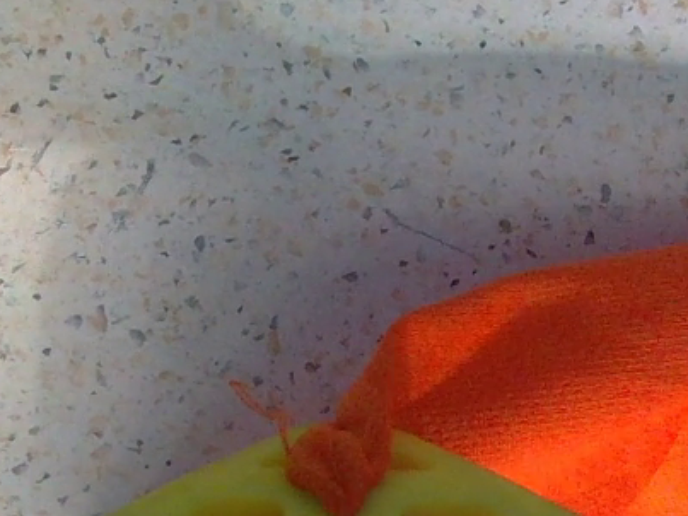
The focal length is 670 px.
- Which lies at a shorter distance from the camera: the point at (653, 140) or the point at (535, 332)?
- The point at (535, 332) is nearer the lens.
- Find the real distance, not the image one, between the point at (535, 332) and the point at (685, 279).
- approx 3 centimeters
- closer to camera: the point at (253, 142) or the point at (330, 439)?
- Should be the point at (330, 439).
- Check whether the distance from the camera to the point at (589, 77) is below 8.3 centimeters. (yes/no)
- No
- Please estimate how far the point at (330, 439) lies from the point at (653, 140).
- I get 12 centimeters.
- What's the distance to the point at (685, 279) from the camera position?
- Close to 14 centimeters.
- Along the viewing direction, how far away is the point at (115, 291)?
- 15 centimeters from the camera.
